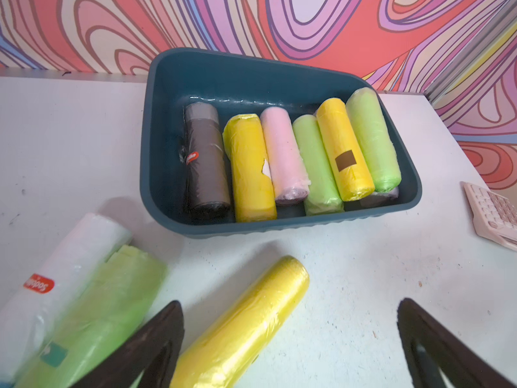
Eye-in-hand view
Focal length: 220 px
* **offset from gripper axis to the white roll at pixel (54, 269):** 0.193 meters to the left; 0.047 meters down
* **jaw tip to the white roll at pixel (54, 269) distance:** 0.211 meters
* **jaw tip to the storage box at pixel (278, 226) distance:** 0.124 meters
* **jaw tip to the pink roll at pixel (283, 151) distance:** 0.219 meters
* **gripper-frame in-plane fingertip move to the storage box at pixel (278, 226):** 0.010 meters to the left; 0.041 meters down
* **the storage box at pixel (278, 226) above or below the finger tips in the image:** above
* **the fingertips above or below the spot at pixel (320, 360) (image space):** above
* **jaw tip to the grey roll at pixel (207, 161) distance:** 0.212 meters
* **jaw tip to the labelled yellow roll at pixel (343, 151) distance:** 0.220 meters
